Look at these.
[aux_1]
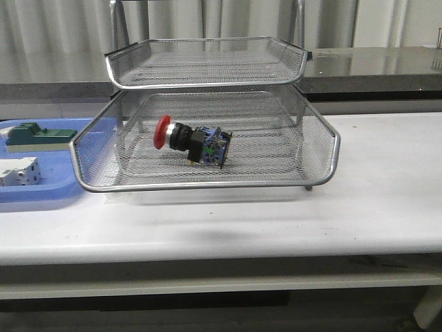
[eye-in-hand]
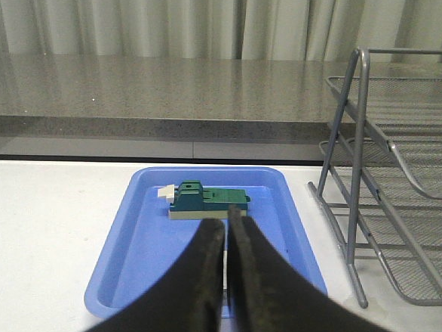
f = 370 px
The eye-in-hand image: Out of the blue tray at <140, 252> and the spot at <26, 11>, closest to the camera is the blue tray at <140, 252>.
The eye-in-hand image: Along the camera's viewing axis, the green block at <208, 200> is 560 millimetres out.
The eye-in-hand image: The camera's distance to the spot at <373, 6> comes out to 1183 millimetres.
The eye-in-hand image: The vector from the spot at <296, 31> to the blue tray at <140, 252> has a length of 947 millimetres.
